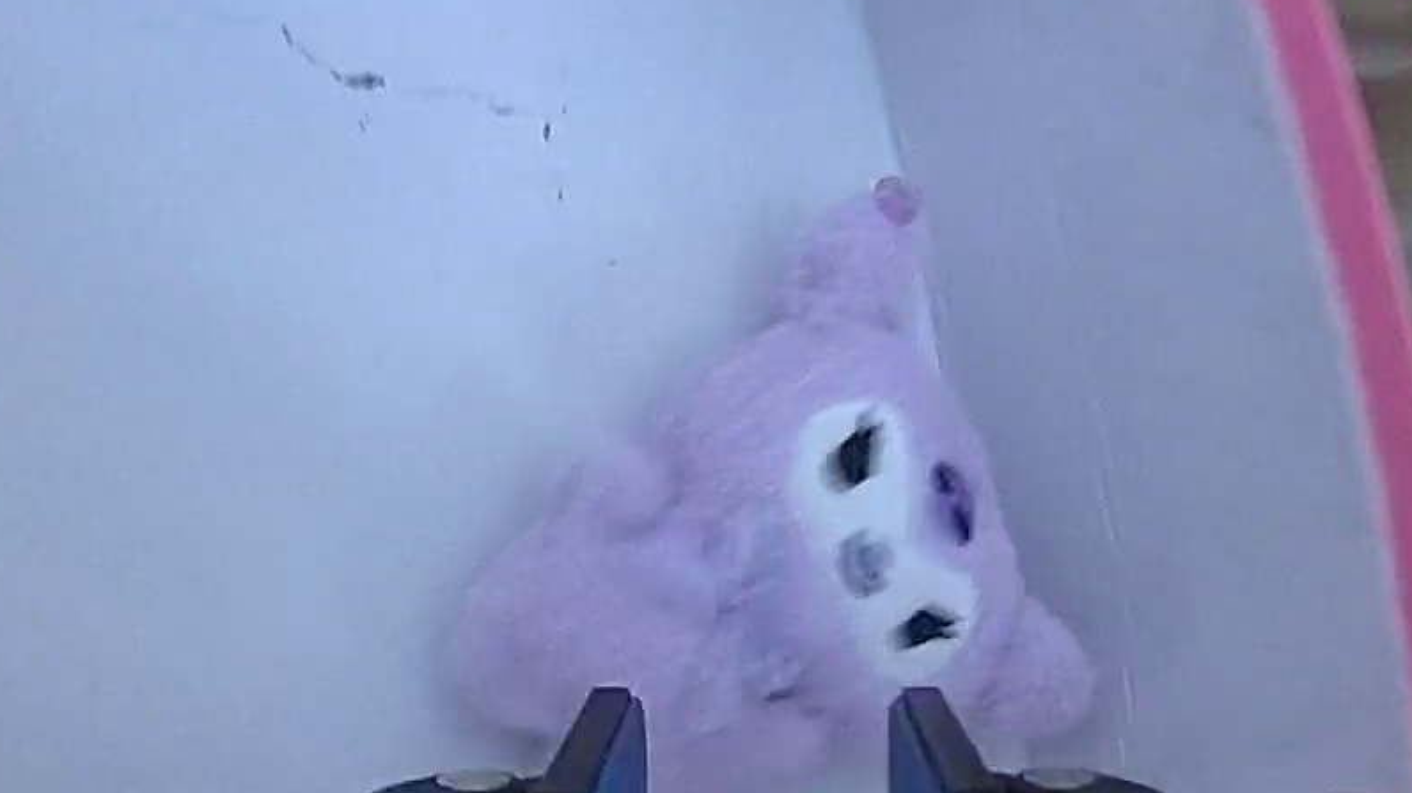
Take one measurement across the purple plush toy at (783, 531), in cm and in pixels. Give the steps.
Real size ≈ 10.1 cm
Edge pixels: (449, 657), (986, 455)
Size in the image = sqrt((986 - 449)^2 + (657 - 455)^2) = 574 px
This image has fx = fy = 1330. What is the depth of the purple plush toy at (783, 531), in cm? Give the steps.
Depth = focal length * real size / size in the image = 1330 * 10.1 / 574 = 23.4 cm
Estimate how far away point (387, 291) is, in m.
0.225
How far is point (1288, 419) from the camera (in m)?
0.206
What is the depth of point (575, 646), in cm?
20.6
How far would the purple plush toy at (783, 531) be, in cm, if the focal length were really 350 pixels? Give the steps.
Depth = focal length * real size / size in the image = 350 * 10.1 / 574 = 6.2 cm
